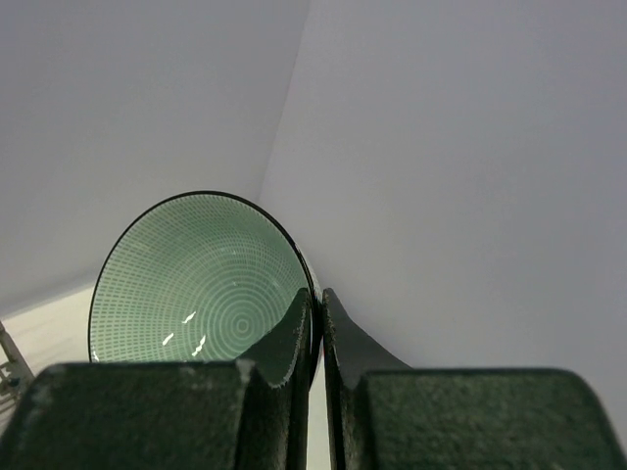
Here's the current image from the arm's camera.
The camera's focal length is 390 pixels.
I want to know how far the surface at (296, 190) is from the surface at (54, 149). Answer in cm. 41.5 centimeters.
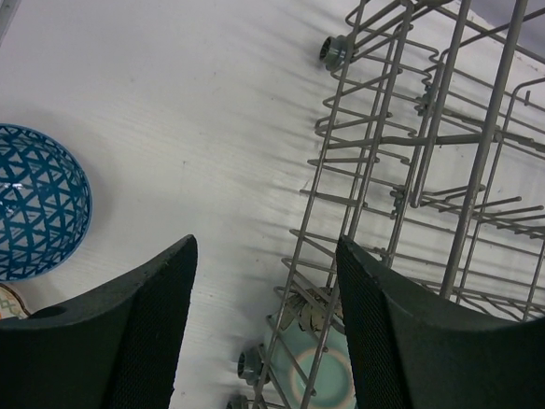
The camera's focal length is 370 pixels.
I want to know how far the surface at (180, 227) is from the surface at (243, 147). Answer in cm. 10.1 centimeters.
